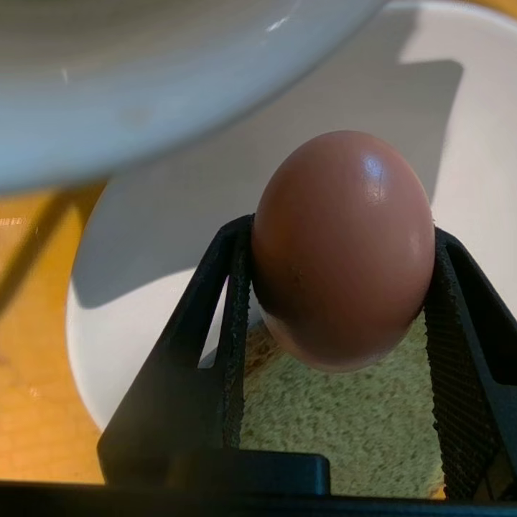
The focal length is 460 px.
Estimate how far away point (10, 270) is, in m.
0.123
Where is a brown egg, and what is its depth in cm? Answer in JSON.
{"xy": [343, 225], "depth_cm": 9.5}
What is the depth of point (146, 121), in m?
0.111
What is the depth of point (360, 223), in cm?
9.5
